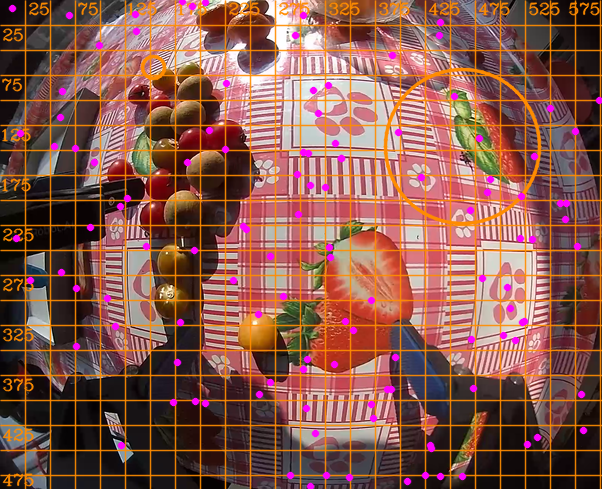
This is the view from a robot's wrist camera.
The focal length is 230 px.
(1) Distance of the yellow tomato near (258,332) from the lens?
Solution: It's about 11.4cm away.
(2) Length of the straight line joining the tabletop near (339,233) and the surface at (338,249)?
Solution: The distance is about 0.9cm.
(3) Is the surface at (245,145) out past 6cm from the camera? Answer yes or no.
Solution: Yes
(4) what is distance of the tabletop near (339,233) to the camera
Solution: Depth: 12.5cm.
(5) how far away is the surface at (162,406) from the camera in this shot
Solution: I'd say 6.0cm.
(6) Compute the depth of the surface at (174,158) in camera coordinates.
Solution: Depth: 12.7cm.
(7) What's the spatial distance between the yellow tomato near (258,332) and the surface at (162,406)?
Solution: It comes to 6.3cm.
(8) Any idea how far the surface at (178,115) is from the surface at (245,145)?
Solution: Looks like 5.4cm.
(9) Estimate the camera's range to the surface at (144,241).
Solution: 14.0cm from the camera.
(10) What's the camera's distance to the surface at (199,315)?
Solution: 13.2cm or so.
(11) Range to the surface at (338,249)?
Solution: The surface at (338,249) sits about 12.5cm away.
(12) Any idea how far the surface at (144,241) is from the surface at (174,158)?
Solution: About 6.2cm apart.
